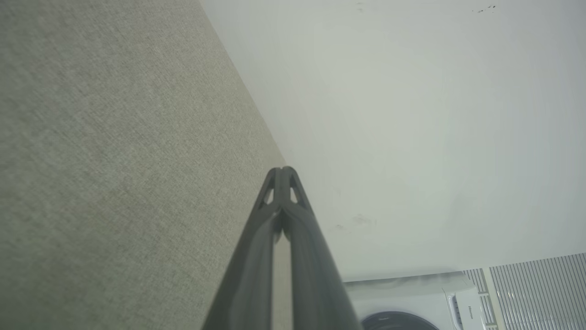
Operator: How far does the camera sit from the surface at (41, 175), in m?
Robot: Roughly 0.111m from the viewpoint.
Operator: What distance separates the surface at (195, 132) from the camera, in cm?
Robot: It's roughly 23.1cm from the lens.
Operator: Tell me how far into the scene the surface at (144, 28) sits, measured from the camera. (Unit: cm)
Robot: The depth is 20.4cm.
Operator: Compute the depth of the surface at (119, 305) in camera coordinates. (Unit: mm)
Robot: That's 130mm.
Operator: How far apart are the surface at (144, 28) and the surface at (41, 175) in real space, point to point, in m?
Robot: Just about 0.160m.
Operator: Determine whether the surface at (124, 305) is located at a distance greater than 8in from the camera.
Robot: No.
